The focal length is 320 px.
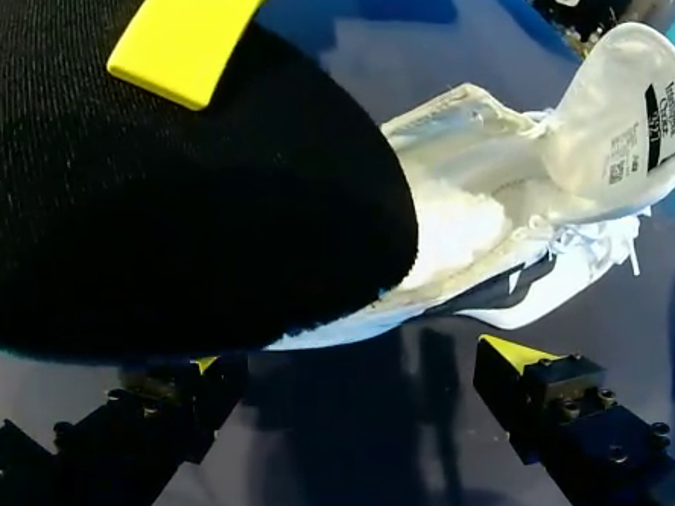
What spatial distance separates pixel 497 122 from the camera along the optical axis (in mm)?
109

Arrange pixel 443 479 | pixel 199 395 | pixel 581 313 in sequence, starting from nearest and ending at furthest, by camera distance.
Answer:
pixel 199 395, pixel 443 479, pixel 581 313

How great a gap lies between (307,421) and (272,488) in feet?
0.187

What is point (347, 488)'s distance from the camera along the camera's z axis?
0.538 feet

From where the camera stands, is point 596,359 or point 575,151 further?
point 596,359

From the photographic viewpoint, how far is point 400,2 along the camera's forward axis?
294 millimetres

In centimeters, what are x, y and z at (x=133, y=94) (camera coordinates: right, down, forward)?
(-3.5, -2.5, 4.1)

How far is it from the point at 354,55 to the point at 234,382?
0.939 feet

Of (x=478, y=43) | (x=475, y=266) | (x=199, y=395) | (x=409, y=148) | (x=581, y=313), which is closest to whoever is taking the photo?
(x=199, y=395)

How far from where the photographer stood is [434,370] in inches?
7.28

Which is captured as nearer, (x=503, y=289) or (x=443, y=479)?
(x=503, y=289)

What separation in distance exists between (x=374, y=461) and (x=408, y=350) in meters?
0.076

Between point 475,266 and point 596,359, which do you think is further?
point 596,359

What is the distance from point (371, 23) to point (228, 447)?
400mm

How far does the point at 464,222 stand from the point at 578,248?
0.074 meters

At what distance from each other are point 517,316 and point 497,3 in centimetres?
41.8

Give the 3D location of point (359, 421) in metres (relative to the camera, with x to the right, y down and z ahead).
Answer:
(0.011, 0.104, 0.177)

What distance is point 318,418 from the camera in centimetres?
17.8

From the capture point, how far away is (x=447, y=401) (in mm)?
178

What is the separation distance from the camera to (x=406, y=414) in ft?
0.583

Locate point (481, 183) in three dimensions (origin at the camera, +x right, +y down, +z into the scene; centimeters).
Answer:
(8.7, -4.2, 17.9)

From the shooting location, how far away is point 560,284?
0.158 metres

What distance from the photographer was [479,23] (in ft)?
0.933
